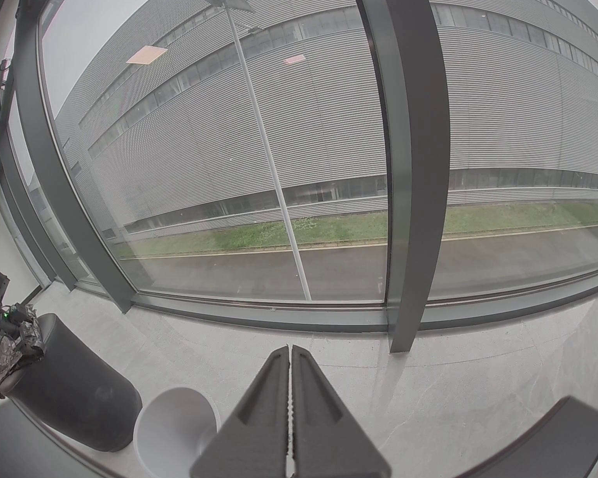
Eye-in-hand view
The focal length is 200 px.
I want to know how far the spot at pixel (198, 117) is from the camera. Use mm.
454 mm
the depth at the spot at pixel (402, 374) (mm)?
501 mm
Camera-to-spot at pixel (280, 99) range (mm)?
409 mm
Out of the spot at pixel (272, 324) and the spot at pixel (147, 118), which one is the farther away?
The spot at pixel (272, 324)
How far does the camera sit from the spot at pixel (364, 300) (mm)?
699 mm
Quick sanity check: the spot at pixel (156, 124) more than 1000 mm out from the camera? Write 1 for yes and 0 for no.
0
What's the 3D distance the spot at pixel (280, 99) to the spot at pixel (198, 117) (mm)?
231 mm
